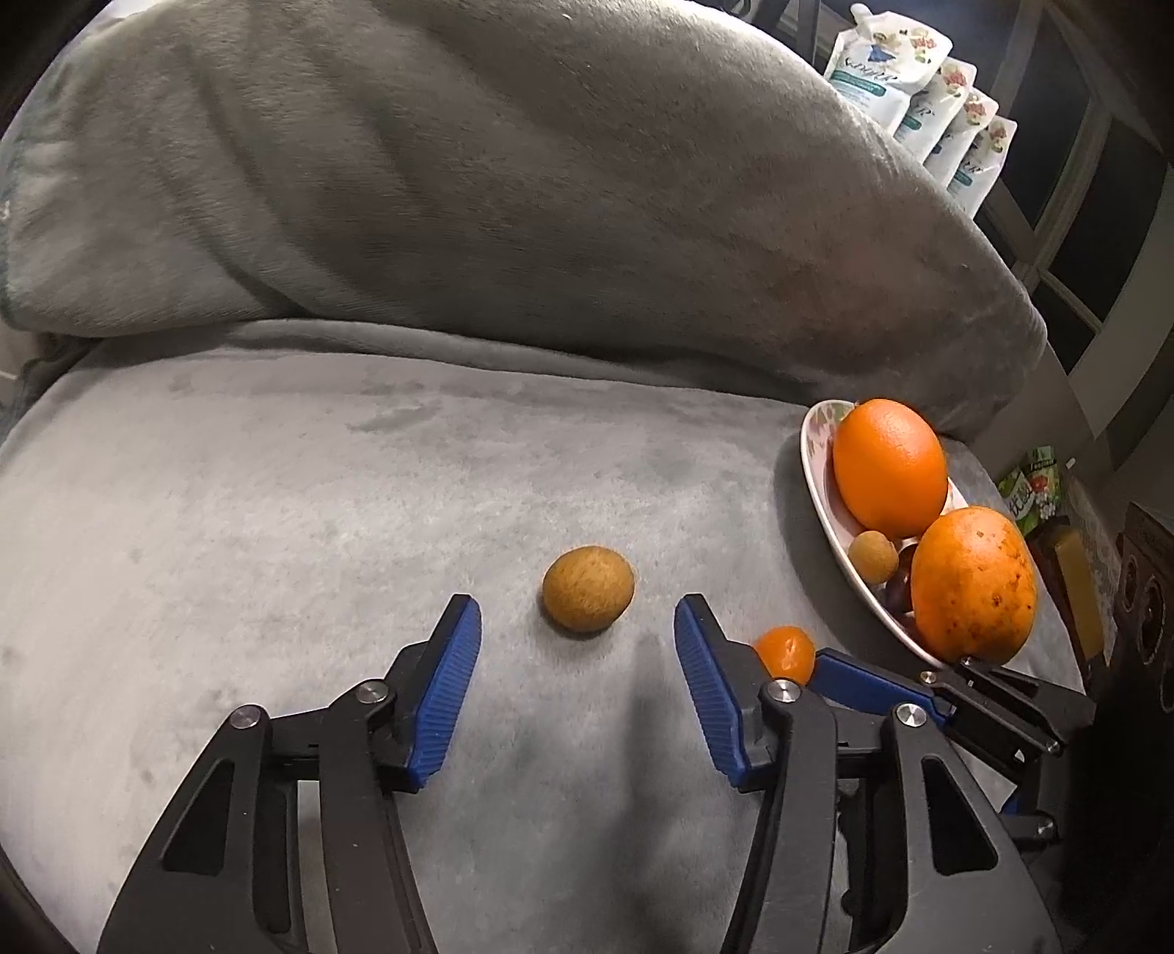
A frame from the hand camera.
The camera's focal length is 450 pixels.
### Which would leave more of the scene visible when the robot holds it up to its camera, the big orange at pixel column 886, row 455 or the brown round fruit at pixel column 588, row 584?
the brown round fruit

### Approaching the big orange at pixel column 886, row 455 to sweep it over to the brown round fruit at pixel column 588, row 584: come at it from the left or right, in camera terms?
right

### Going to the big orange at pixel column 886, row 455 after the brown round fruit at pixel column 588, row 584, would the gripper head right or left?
right

